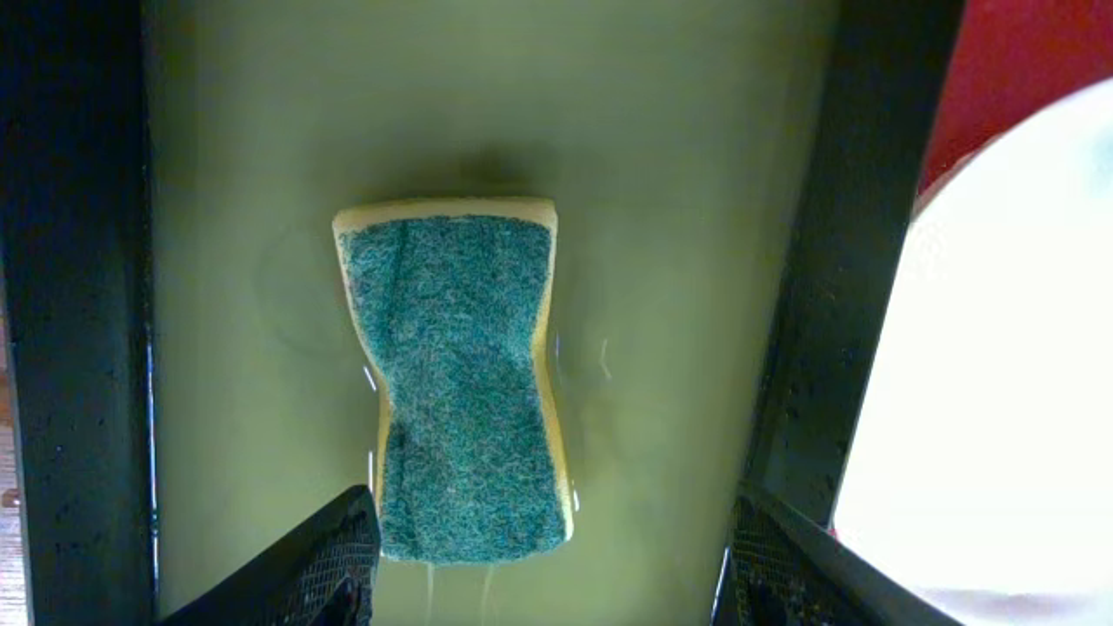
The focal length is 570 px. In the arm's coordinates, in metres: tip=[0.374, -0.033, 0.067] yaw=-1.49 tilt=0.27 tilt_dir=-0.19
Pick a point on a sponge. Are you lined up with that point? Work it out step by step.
Sponge: at (461, 372)
Spot straight below the gripper: (540, 410)
Gap right in the picture: about -0.020 m
Gap up in the picture: about 0.010 m
Picture right, in the arm's axes = (cos(yaw), sin(yaw)) = (cos(-1.49), sin(-1.49)) = (0.081, -0.997)
Picture up, in the arm's axes = (-sin(yaw), cos(yaw)) = (0.997, 0.081)
Move = gap right * picture right + gap up * picture up = -0.020 * (0.081, -0.997) + 0.010 * (0.997, 0.081) = (0.008, 0.021) m
New position = tip + move = (0.374, -0.033) + (0.008, 0.021) = (0.382, -0.012) m
Length of the move = sqrt(0.008^2 + 0.021^2) = 0.022 m
Lined up (within 0.02 m)? 0.022 >= 0.02, so no
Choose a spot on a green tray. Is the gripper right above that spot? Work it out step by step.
Green tray: at (679, 261)
Spot straight below the gripper: (540, 410)
Gap right in the picture: about 0.040 m
Gap up in the picture: about 0.035 m
Picture right, in the arm's axes = (cos(yaw), sin(yaw)) = (cos(-1.49), sin(-1.49)) = (0.081, -0.997)
Picture up, in the arm's axes = (-sin(yaw), cos(yaw)) = (0.997, 0.081)
Move = gap right * picture right + gap up * picture up = 0.040 * (0.081, -0.997) + 0.035 * (0.997, 0.081) = (0.038, -0.037) m
New position = tip + move = (0.374, -0.033) + (0.038, -0.037) = (0.412, -0.070) m
Length of the move = sqrt(0.038^2 + (-0.037)^2) = 0.053 m
Lined up (within 0.02 m)? 0.053 >= 0.02, so no
